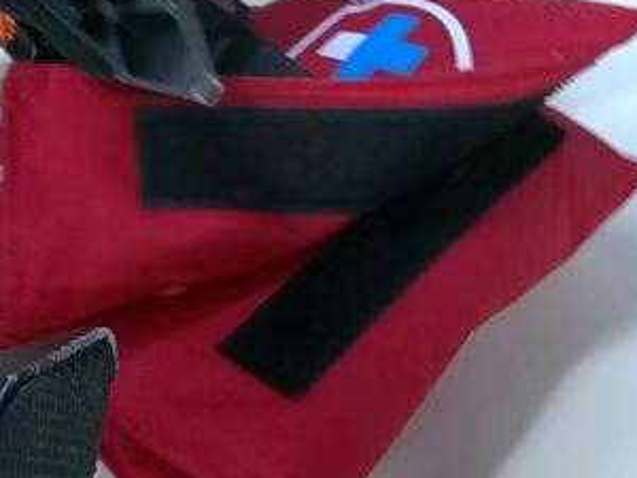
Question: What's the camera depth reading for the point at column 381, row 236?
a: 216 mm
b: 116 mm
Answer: a

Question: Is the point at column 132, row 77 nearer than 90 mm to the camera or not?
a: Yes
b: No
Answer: b

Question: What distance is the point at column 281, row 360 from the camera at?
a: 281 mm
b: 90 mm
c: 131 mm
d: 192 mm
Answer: d

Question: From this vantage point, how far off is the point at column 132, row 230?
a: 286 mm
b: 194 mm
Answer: b

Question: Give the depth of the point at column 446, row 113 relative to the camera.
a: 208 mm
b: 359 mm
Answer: a

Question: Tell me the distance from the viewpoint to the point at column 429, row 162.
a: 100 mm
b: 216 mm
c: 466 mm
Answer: b

